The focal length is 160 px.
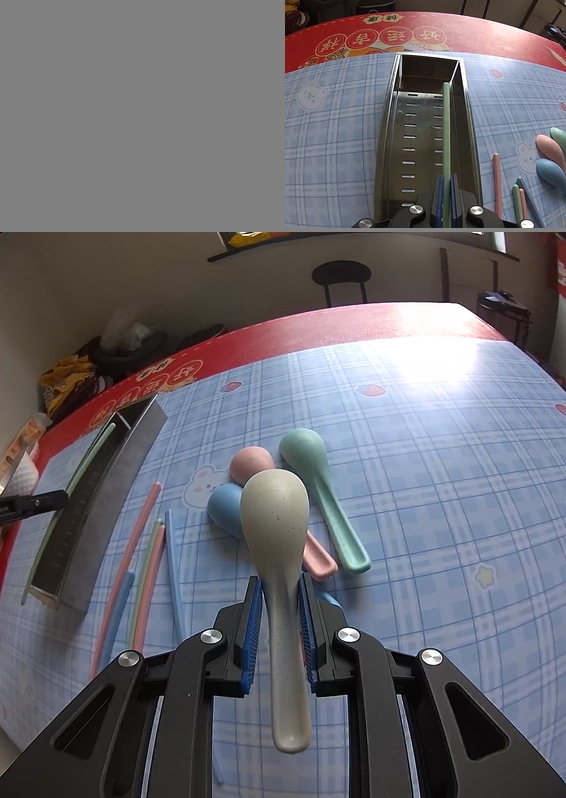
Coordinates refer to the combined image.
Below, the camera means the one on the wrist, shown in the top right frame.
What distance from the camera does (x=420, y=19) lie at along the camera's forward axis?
37.5 cm

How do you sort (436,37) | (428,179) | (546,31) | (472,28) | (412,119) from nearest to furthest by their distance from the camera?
(428,179) < (412,119) < (436,37) < (472,28) < (546,31)

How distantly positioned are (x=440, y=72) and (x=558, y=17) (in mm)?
1709

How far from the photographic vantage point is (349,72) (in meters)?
0.249

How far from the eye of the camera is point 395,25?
0.346 metres

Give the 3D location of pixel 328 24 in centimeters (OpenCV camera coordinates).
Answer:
(-27.2, -25.4, 34.9)

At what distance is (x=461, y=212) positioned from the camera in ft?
0.227

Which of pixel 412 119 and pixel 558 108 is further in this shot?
pixel 558 108

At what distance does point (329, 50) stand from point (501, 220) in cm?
37.5

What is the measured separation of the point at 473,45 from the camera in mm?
332

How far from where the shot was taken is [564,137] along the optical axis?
0.674 feet

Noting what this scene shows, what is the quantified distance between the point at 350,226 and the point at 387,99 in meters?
0.147

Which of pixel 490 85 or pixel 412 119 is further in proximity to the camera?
pixel 490 85

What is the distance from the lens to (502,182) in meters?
0.177

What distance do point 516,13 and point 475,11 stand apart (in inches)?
15.98

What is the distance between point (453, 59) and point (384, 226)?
0.219 m

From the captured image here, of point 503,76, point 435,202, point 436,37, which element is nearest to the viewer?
point 435,202

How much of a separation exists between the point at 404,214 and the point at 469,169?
0.103m

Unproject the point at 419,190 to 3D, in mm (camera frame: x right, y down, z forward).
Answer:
(-8, 83, 164)

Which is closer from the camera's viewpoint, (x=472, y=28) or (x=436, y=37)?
(x=436, y=37)

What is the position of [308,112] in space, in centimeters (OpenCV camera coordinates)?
(-17.7, -0.8, 20.2)

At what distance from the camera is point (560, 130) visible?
8.61 inches

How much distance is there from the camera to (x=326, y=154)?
0.174 meters
